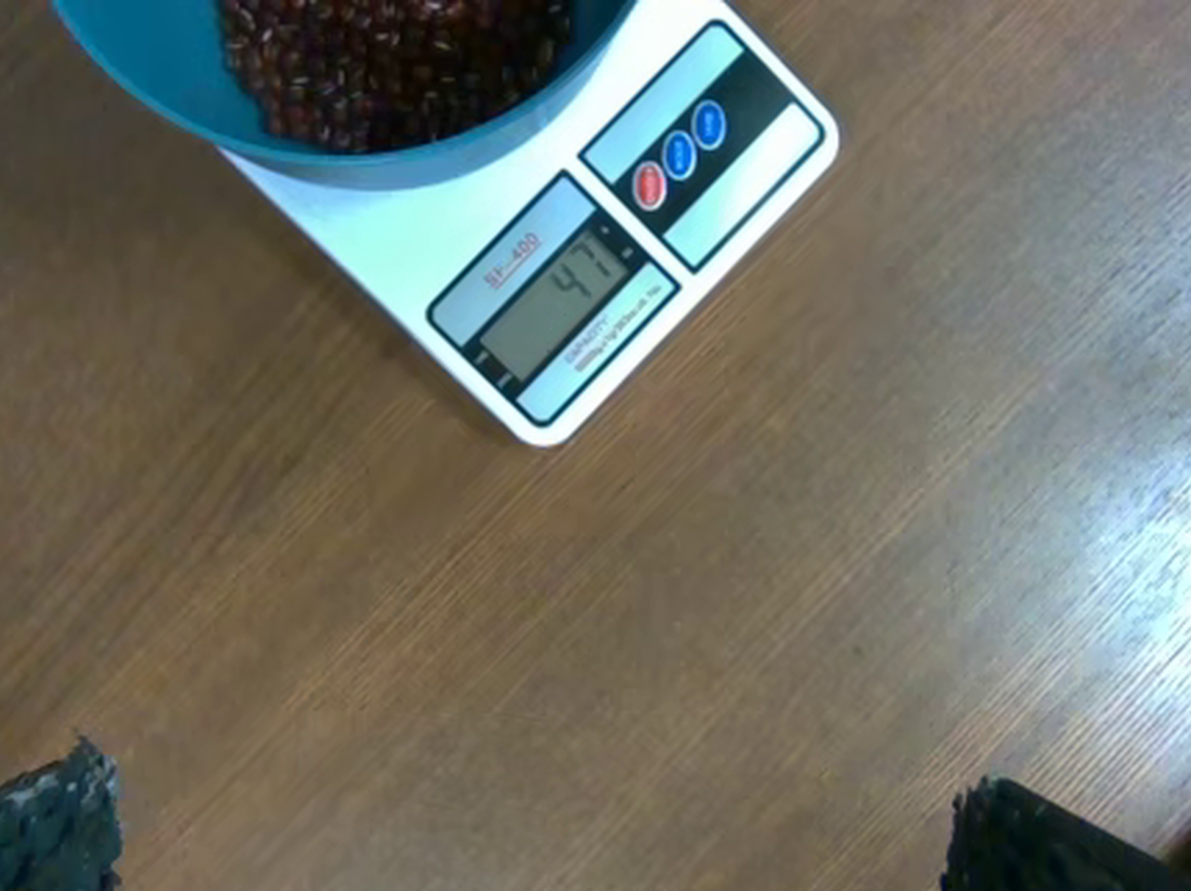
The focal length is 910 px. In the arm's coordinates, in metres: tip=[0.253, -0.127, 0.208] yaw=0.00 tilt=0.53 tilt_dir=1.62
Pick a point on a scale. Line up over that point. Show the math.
Scale: at (537, 262)
Going straight down, the gripper lands at: (562, 645)
Offset right in the image ~ -0.010 m
Offset up in the image ~ 0.128 m
Image right, in the arm's axes = (cos(yaw), sin(yaw)) = (cos(0.00), sin(0.00)) = (1.000, 0.000)
Image up, in the arm's axes = (-sin(yaw), cos(yaw)) = (0.000, 1.000)
Move = offset right * image right + offset up * image up = -0.010 * (1.000, 0.000) + 0.128 * (0.000, 1.000) = (-0.010, 0.128) m
Goal = tip + move = (0.253, -0.127) + (-0.010, 0.128) = (0.243, 0.001) m
Distance to move = sqrt((-0.010)**2 + 0.128**2) = 0.128 m
Already lined up (within 0.02 m)? 0.128 >= 0.02, so no
